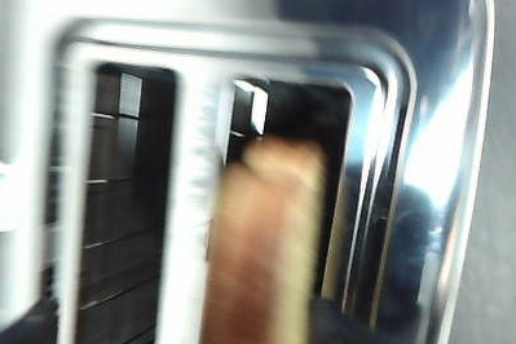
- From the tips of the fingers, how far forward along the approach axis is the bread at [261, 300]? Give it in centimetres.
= 4.7
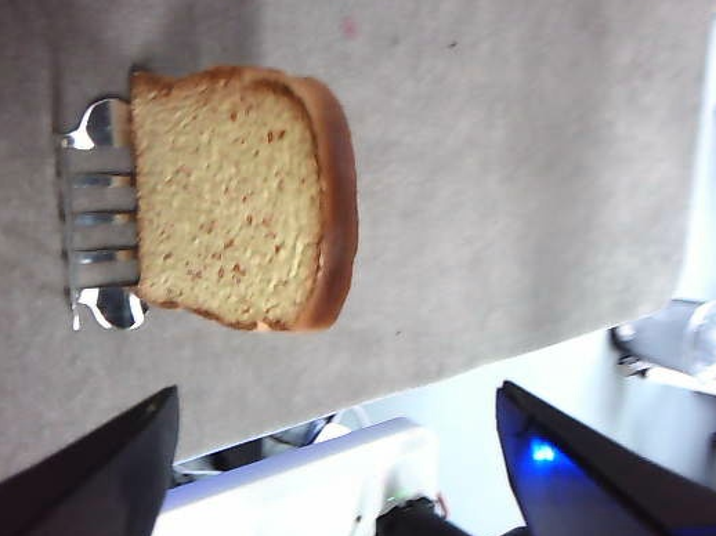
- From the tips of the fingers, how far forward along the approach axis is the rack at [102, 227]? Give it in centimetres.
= 19.4
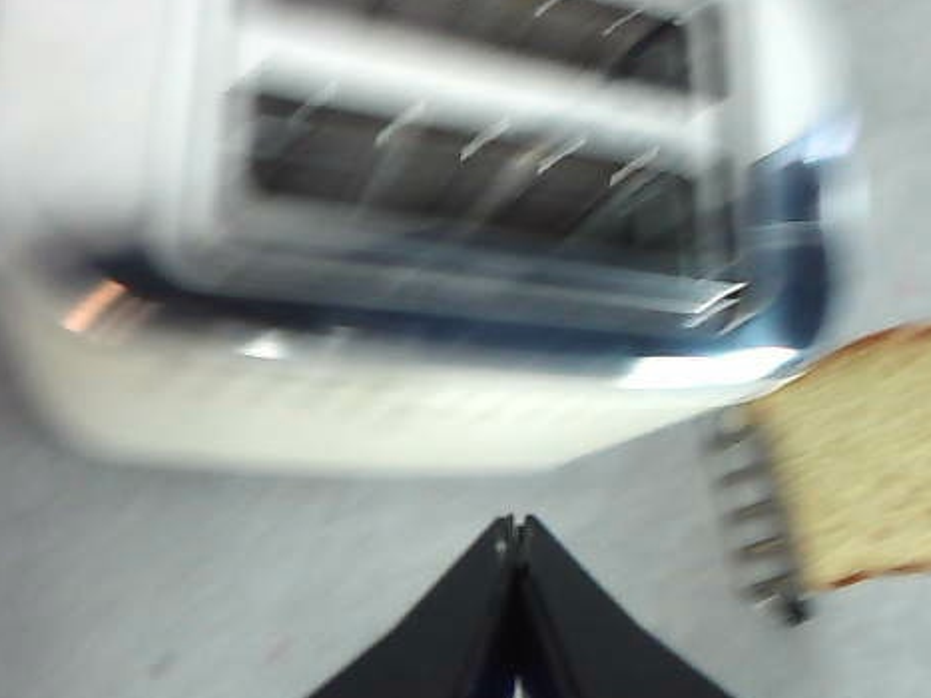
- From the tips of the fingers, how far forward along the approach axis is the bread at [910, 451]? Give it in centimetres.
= 25.4
